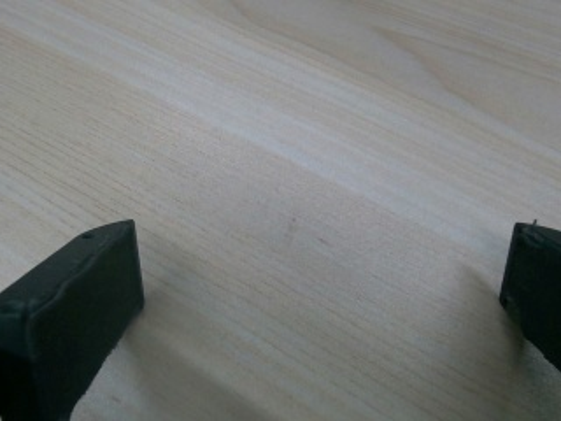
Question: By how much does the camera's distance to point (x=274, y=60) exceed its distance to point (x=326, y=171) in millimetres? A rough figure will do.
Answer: ~22mm

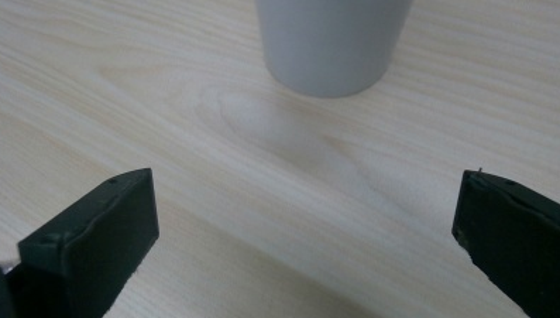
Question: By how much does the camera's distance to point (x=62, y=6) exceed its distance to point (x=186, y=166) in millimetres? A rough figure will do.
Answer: ~67mm

